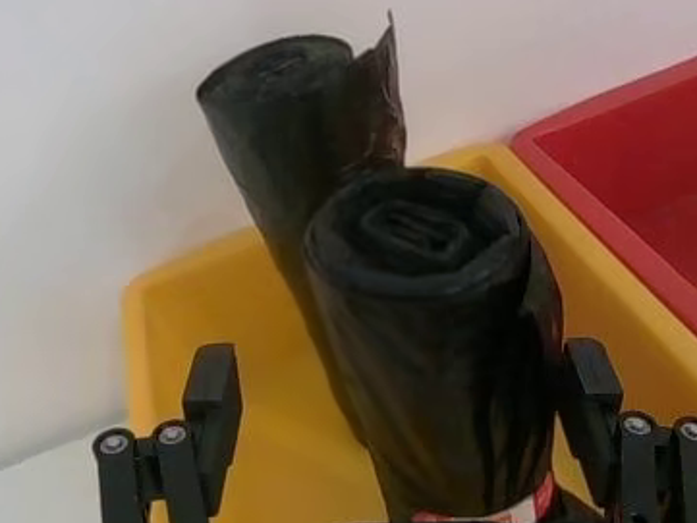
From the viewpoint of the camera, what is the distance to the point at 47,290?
35.3cm

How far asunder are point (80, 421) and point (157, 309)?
0.089m

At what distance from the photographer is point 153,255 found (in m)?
0.364

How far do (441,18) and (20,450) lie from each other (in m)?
0.301

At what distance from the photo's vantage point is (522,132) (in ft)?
1.277

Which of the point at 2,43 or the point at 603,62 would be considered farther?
the point at 603,62

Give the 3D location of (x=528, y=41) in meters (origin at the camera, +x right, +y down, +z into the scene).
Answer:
(0.088, -0.107, 0.369)

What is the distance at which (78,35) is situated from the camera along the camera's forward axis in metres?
0.300

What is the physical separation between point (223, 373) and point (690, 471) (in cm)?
9.9

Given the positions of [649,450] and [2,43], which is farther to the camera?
[2,43]

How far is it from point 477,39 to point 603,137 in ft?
0.285

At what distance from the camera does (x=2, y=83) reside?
11.85 inches

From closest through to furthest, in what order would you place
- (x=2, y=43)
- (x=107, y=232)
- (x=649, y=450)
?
(x=649, y=450)
(x=2, y=43)
(x=107, y=232)

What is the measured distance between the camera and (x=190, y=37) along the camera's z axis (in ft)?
1.035

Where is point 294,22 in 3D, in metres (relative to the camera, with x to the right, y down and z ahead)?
(-0.023, -0.101, 0.328)

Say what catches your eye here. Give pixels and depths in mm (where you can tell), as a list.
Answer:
- yellow bin [192,305]: 370 mm
- unlabelled roll [298,114]
- garbage bag [433,342]

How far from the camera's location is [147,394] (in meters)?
0.299

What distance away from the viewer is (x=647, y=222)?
0.413 meters
